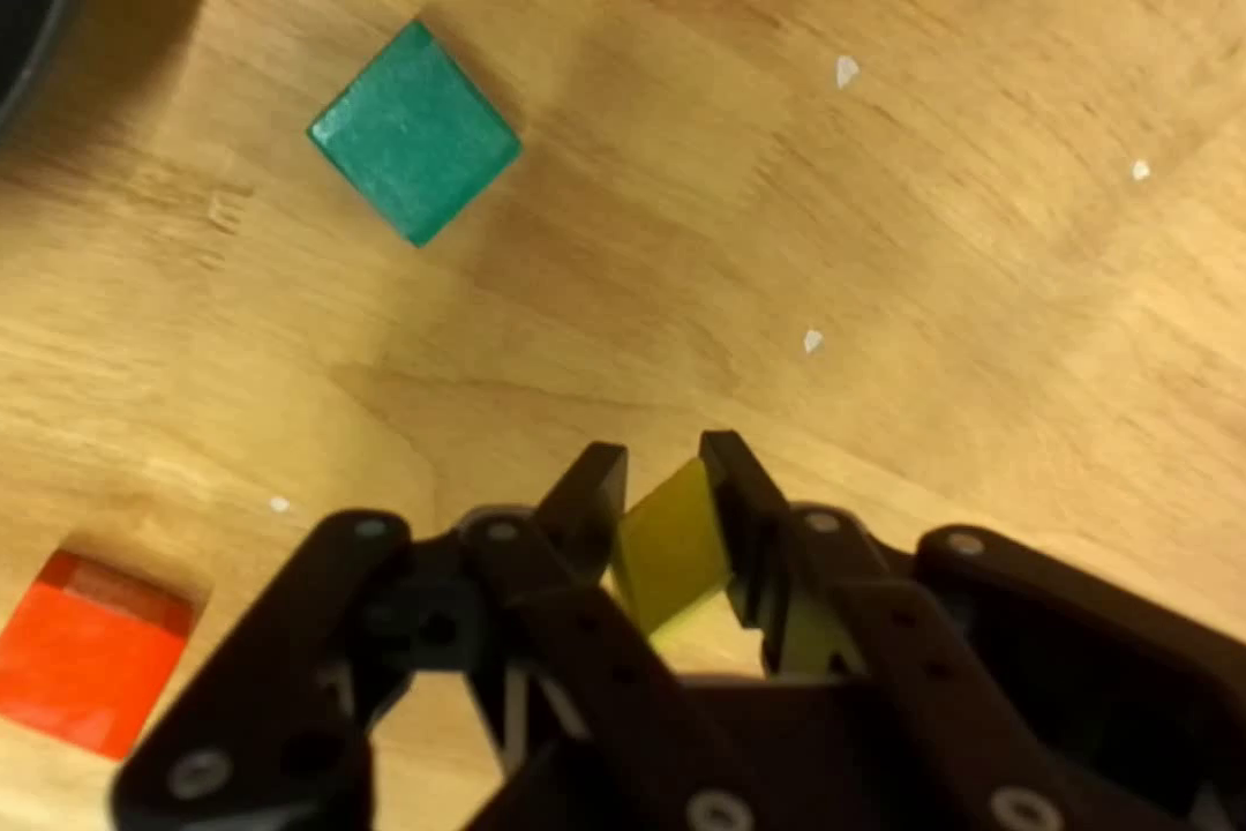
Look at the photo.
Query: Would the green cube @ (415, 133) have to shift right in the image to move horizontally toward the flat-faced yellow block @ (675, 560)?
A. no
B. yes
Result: B
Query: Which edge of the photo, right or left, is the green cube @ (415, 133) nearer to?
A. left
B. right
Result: A
